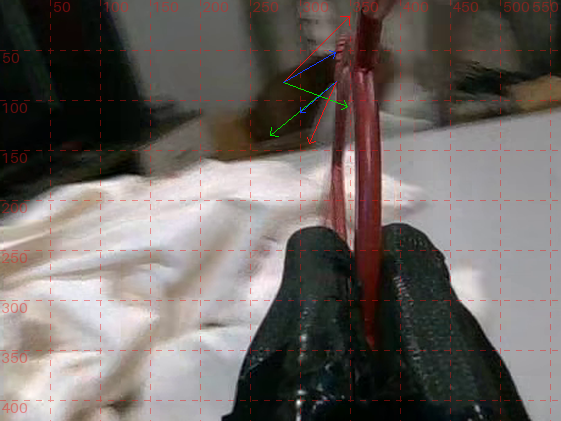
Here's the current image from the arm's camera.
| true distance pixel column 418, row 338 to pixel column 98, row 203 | 362 millimetres |
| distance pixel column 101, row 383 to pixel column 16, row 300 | 85 millimetres |
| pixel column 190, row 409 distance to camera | 249 millimetres |
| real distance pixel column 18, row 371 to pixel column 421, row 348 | 252 millimetres |
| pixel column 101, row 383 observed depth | 254 millimetres |
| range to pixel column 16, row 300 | 298 millimetres |
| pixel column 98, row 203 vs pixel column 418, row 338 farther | pixel column 98, row 203 |
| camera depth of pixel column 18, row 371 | 256 millimetres |
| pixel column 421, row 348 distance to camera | 62 millimetres |
